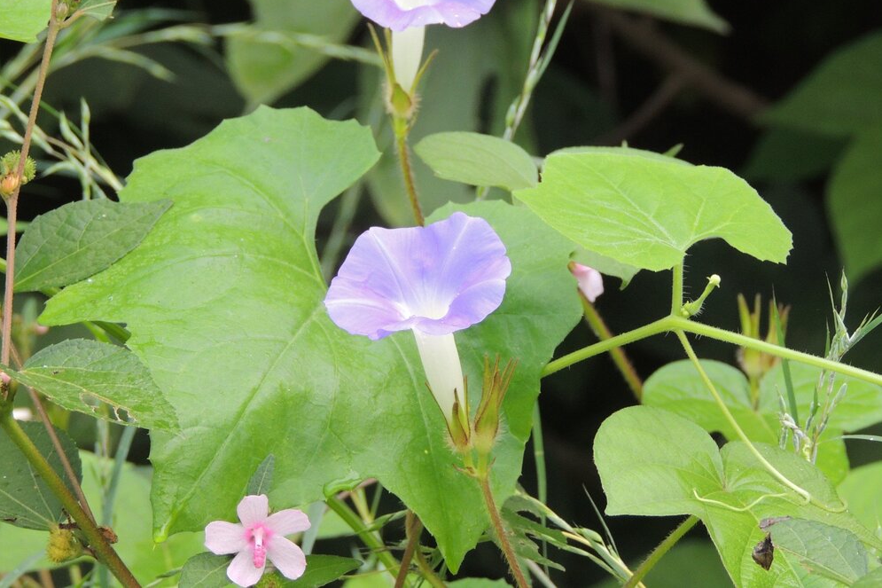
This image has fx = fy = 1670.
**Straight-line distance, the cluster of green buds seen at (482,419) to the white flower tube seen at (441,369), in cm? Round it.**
2 centimeters.

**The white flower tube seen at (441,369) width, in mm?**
8 millimeters.

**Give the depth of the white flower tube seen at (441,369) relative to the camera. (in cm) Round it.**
36 centimeters.

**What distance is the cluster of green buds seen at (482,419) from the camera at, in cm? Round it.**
35 centimeters.

